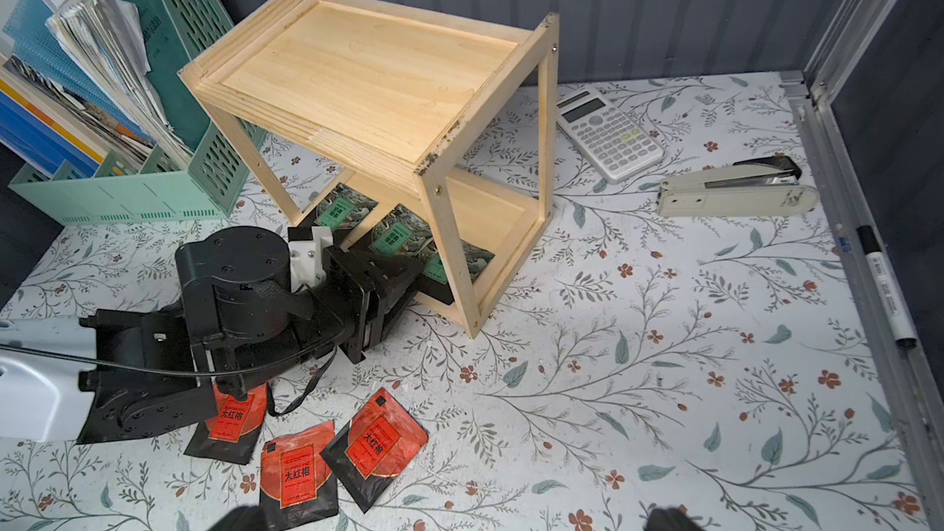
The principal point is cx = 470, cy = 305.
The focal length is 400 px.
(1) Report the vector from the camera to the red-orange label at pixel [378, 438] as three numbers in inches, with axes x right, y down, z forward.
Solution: [-3.2, 5.2, 16.1]
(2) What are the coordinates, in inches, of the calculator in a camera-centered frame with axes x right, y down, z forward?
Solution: [8.1, -7.5, 21.0]
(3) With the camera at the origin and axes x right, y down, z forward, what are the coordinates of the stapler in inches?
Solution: [13.0, -4.6, 17.7]
